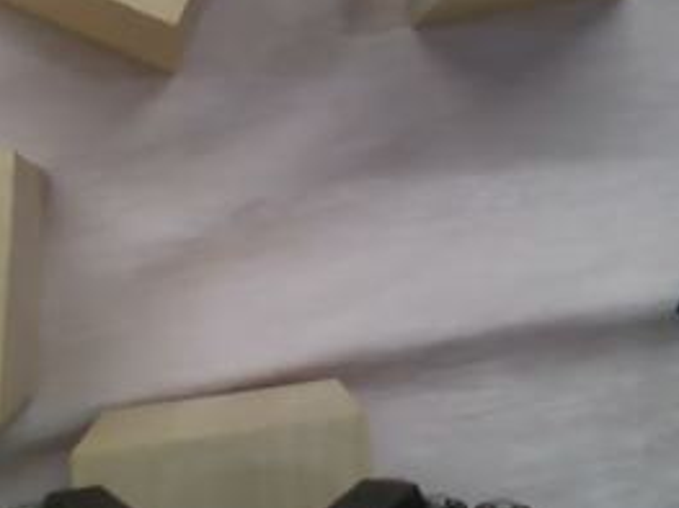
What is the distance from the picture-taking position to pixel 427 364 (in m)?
0.307

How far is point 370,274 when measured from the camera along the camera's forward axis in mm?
304

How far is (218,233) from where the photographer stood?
30.0cm

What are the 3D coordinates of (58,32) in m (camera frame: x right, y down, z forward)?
(-0.073, -0.057, 0.295)

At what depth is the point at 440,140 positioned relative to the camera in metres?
0.308

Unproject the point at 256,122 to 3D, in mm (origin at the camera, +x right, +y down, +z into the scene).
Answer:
(-21, -34, 302)

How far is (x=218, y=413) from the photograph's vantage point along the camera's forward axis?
0.878 feet

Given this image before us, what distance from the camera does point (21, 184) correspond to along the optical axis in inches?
9.99

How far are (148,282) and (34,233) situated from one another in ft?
0.112

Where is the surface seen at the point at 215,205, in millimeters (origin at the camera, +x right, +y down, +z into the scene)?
(-32, -13, 300)

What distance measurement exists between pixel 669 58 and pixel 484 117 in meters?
0.053

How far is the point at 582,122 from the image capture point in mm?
313

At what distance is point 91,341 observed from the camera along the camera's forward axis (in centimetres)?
29.5

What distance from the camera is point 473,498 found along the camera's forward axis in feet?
1.012

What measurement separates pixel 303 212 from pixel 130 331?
5.4 centimetres

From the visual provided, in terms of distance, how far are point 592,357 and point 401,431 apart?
54 mm

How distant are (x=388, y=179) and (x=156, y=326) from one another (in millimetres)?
71

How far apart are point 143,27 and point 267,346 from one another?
0.294ft
